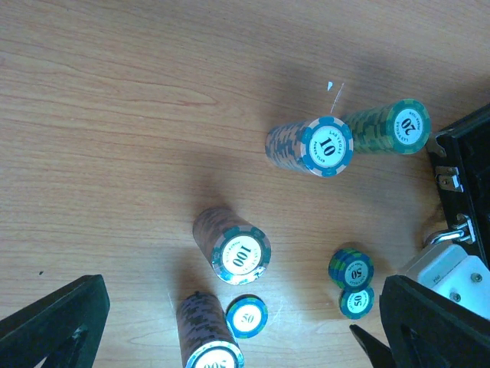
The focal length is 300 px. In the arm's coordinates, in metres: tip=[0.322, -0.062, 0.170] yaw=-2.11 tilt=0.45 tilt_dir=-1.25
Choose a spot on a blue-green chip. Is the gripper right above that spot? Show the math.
Blue-green chip: at (247, 314)
Spot straight below the gripper: (186, 209)
Error right in the image ~ 0.052 m
Error up in the image ~ -0.098 m
Image right, in the arm's axes = (cos(yaw), sin(yaw)) = (cos(-2.11), sin(-2.11)) = (-0.513, -0.858)
Image up, in the arm's axes = (-sin(yaw), cos(yaw)) = (0.858, -0.513)
Move = error right * image right + error up * image up = 0.052 * (-0.513, -0.858) + (-0.098) * (0.858, -0.513) = (-0.111, 0.006) m
New position = tip + move = (0.322, -0.062) + (-0.111, 0.006) = (0.211, -0.056) m
Distance to move = sqrt((-0.111)**2 + 0.006**2) = 0.111 m
Lined up (within 0.02 m)? 0.111 >= 0.02, so no
